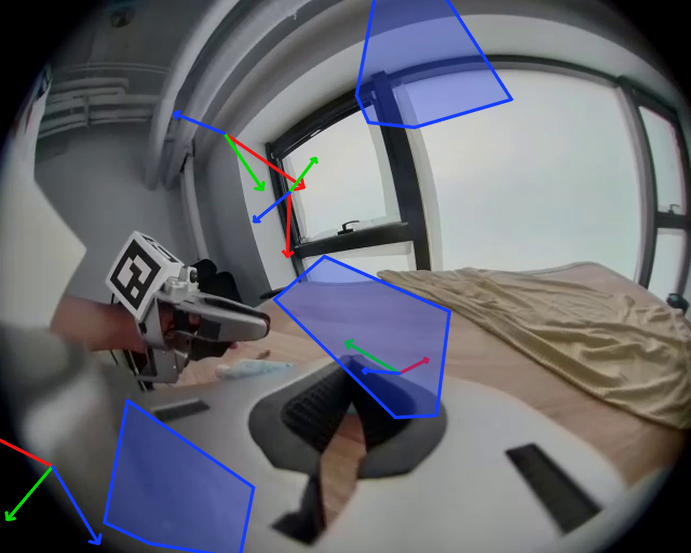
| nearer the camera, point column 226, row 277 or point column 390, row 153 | point column 390, row 153 |
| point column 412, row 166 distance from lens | 66.5 cm |
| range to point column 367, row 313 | 42.6 cm |
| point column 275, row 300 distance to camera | 70.1 cm |
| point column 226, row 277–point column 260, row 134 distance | 106.0 cm |
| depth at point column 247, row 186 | 91.2 cm |
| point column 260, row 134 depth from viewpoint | 86.2 cm |
